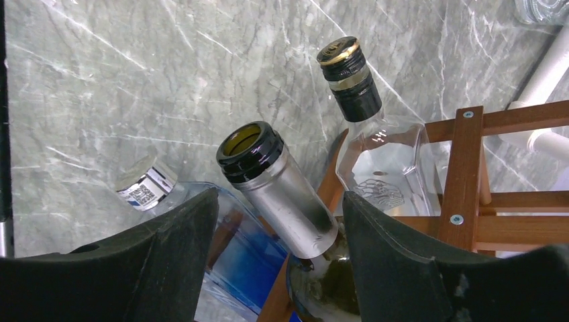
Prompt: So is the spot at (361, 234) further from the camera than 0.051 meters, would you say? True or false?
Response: true

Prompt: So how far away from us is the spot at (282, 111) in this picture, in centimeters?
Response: 28.0 centimeters.

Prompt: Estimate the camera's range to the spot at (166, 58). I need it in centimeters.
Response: Depth: 23.0 centimeters.

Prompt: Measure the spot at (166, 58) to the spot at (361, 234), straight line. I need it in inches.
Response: The distance is about 8.1 inches.

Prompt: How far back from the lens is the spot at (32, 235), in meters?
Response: 0.263 meters or so.

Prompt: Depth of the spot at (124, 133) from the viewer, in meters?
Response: 0.246 meters.

